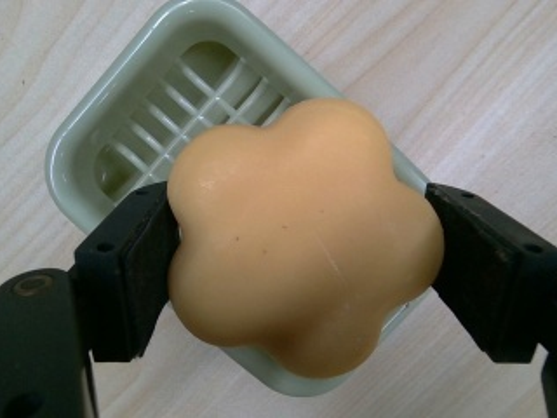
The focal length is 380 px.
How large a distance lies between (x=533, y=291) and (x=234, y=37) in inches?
4.12

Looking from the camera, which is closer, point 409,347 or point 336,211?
point 336,211

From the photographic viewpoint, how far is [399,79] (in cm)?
14.7

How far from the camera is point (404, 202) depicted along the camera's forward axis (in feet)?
0.28

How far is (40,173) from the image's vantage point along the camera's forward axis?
147mm

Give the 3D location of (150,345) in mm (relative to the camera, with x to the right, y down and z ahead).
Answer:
(-52, 56, 153)

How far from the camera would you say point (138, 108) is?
128 mm

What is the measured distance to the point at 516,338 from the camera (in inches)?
2.96

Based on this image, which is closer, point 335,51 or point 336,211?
point 336,211

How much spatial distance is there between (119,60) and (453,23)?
0.12m

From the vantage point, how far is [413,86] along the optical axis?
0.15 m

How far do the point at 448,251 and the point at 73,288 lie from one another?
8.3 cm

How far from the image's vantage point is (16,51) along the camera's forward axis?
0.468ft

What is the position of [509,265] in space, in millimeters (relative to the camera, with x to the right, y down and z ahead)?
(44, 11, 72)

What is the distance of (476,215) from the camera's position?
0.08 m

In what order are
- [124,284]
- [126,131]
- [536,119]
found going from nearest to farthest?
[124,284] < [126,131] < [536,119]

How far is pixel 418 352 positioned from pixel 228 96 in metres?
0.13
